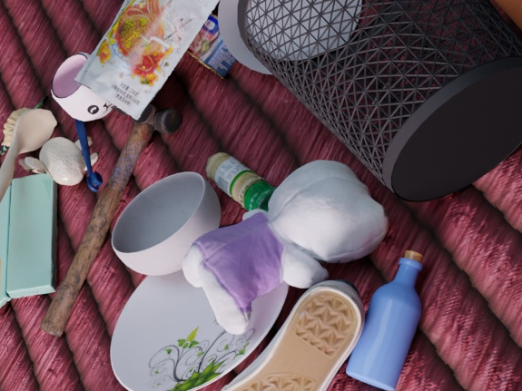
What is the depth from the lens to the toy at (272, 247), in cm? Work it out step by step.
Opposite edges: (207, 298), (367, 189)
Real size parallel to the image plane ≈ 19.6 cm
Size in the image = √((367 - 207)² + (298 - 189)²) = 194 px
Focal length ≈ 830 px
Depth = focal length · real size / size in the image = 830 · 19.6 / 194 = 83.9 cm
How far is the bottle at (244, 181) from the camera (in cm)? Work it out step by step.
Opposite edges: (208, 159), (268, 208)
Real size parallel to the image plane ≈ 9.0 cm
Size in the image = √((268 - 208)² + (208 - 159)²) = 77 px
Depth = focal length · real size / size in the image = 830 · 9.0 / 77 = 97.0 cm
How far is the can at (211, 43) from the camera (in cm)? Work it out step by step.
Opposite edges: (195, 37), (235, 62)
Real size parallel to the image plane ≈ 6.1 cm
Size in the image = √((235 - 195)² + (62 - 37)²) = 47 px
Depth = focal length · real size / size in the image = 830 · 6.1 / 47 = 107.7 cm
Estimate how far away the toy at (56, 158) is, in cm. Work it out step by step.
Opposite edges: (19, 162), (84, 162)
Real size parallel to the image plane ≈ 9.2 cm
Size in the image = 84 - 19 = 65 px
Depth = focal length · real size / size in the image = 830 · 9.2 / 65 = 117.5 cm
